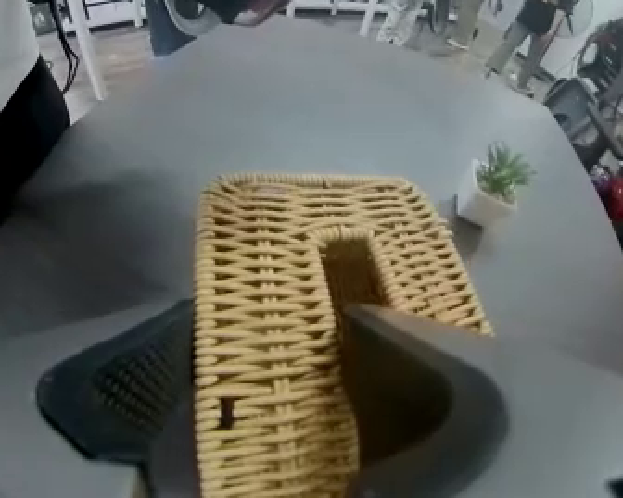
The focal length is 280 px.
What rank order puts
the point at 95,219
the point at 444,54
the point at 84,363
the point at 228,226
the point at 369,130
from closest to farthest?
the point at 84,363, the point at 228,226, the point at 95,219, the point at 369,130, the point at 444,54

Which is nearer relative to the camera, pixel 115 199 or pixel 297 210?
pixel 297 210

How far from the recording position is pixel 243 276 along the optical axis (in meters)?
0.116

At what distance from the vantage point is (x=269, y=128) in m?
0.308

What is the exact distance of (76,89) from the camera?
4.138 ft

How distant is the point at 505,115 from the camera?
1.529ft

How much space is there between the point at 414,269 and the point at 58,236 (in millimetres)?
274

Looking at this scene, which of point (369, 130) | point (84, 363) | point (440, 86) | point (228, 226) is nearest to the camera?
point (84, 363)

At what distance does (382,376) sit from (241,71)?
43.3 centimetres

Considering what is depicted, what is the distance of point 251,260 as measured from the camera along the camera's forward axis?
4.77 inches

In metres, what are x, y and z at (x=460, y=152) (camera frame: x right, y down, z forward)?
(0.214, -0.125, 0.363)

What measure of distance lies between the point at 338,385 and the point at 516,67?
470.4 cm

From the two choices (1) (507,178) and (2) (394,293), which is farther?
(1) (507,178)

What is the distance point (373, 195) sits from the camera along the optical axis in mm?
157

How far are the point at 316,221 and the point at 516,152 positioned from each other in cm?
44.7

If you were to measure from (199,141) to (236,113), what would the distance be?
0.226 feet

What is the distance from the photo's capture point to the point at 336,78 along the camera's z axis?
15.74 inches

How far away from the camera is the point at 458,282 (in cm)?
13.9

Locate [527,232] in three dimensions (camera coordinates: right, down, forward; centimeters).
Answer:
(26.5, -0.7, 31.3)

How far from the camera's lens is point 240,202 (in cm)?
13.3

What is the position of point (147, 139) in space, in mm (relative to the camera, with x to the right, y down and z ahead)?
(-182, -115, 260)

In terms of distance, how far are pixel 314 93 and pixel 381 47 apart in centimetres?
30.7

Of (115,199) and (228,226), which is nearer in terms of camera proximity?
(228,226)
